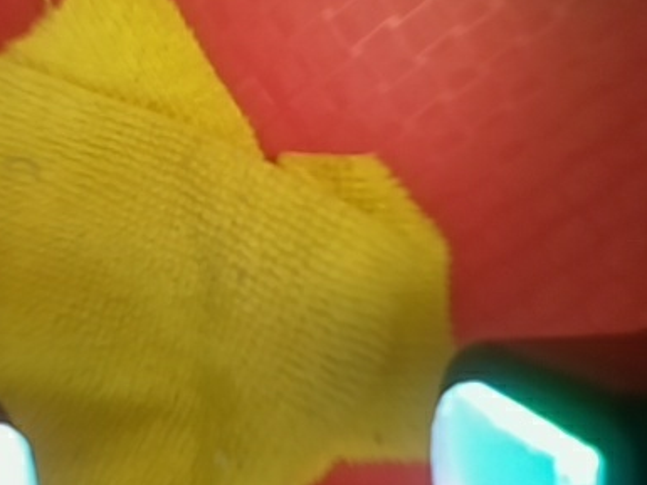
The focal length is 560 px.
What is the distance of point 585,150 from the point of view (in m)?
0.10

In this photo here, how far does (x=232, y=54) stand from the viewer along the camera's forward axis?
0.10m

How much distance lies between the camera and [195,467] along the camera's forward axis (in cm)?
10.3

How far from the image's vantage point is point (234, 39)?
9.4 centimetres

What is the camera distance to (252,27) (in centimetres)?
9.4

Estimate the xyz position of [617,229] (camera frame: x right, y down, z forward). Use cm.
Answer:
(5.4, -0.2, 10.7)

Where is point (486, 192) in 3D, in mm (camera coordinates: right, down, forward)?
(29, -9, 104)

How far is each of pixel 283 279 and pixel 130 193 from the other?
0.099 feet

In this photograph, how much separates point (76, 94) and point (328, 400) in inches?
2.72

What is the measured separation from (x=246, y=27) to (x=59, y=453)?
0.09m

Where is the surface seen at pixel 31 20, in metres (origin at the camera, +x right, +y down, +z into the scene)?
(-0.052, -0.040, 0.091)

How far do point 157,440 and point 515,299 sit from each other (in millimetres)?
72

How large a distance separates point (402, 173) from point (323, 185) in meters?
0.02

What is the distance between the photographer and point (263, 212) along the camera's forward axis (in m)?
0.09

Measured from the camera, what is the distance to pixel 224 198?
91 mm

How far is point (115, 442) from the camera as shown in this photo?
0.329 ft

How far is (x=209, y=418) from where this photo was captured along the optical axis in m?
0.10

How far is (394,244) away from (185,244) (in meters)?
0.04
